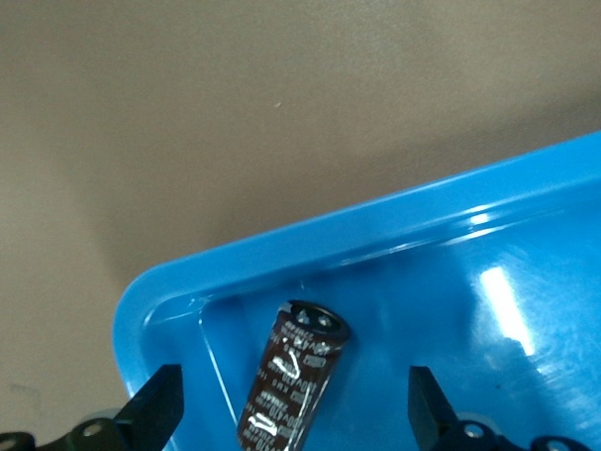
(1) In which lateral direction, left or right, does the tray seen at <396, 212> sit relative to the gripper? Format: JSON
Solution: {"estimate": "right"}
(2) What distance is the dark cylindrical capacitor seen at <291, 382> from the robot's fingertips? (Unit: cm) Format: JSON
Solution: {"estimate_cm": 2.4}
